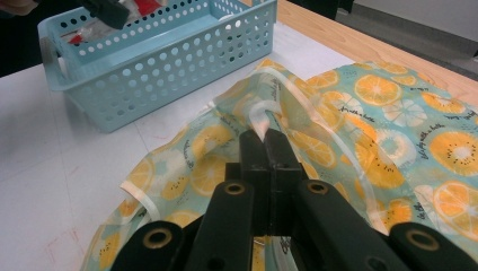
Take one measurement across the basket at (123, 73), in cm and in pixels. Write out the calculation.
Actual size ~ 28.0 cm
Edges: (46, 74), (265, 55)
Apparent size = sqrt((265 - 46)**2 + (74 - 55)**2) = 220 px
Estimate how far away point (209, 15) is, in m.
0.487
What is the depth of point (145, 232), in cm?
5.8
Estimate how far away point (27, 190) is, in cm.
27.0
